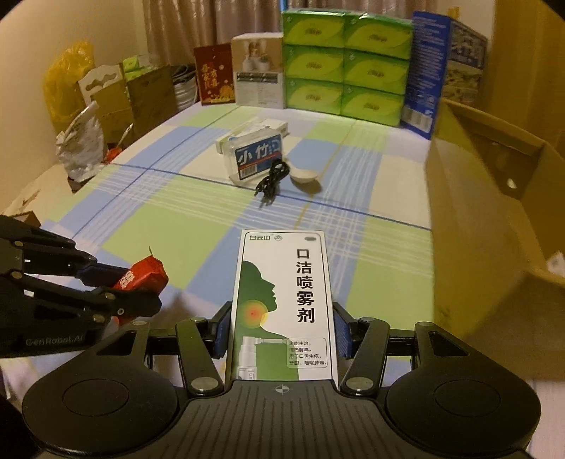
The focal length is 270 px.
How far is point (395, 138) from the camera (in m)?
0.451
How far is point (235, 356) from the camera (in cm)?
10.8
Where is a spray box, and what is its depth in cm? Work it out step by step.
Position in the image: (283, 304)
Edges: (232, 304), (332, 307)
Size in pixels = √((332 - 232)² + (307 - 304)²) = 100 px
Real size ≈ 4.8 cm
Distance = focal length × real size / size in pixels = 270 × 4.8 / 100 = 13.0 cm
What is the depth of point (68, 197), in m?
0.835
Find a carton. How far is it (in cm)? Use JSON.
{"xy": [487, 212], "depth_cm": 13.3}
